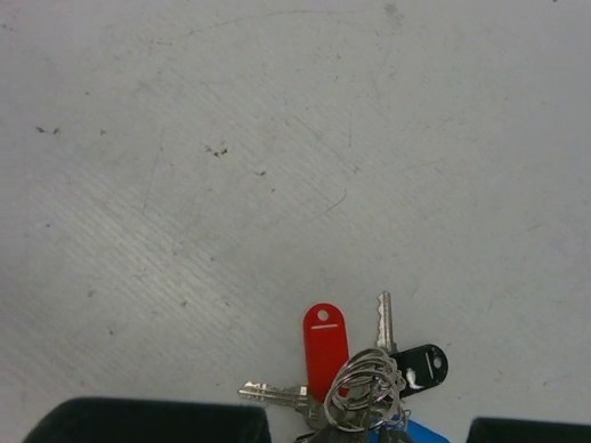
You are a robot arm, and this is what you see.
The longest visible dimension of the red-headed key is 0.040 m.
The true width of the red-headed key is 0.021 m.
